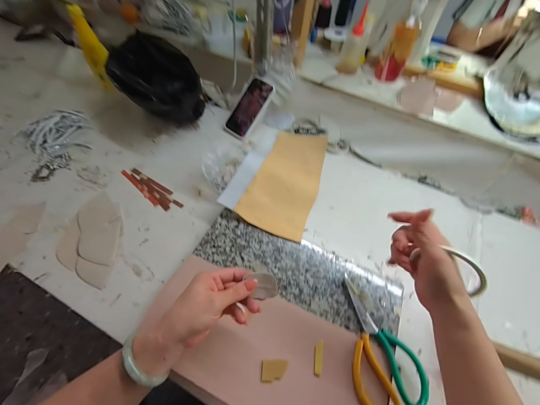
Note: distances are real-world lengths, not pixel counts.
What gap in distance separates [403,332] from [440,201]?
0.339 metres

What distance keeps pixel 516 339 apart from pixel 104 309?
72.3cm

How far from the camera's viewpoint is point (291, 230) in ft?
1.593

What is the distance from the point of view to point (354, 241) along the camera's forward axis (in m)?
0.508

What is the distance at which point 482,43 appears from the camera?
817mm

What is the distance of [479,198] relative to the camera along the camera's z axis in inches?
24.53

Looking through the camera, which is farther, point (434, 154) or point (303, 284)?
point (434, 154)

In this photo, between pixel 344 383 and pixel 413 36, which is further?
pixel 413 36

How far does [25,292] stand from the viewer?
3.485 ft

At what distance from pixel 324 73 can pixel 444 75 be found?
0.347 metres

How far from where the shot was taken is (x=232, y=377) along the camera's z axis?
358 millimetres

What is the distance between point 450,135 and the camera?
1.993 ft

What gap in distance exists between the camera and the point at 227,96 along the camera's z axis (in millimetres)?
778

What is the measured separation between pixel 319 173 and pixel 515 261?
1.483 ft

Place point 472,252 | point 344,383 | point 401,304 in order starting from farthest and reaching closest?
point 472,252 > point 401,304 > point 344,383

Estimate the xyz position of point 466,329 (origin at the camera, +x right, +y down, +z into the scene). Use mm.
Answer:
(213, 138, 255)

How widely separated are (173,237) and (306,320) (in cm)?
30.4

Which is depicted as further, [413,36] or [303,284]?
[413,36]

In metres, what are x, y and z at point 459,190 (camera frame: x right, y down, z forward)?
(0.504, -0.032, 0.627)

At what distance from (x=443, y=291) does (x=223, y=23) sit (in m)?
0.958

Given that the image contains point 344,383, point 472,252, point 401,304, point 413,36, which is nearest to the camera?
point 344,383

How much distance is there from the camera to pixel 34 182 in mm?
543

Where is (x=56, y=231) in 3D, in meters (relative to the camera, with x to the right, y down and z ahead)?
(-0.431, 0.059, 0.474)
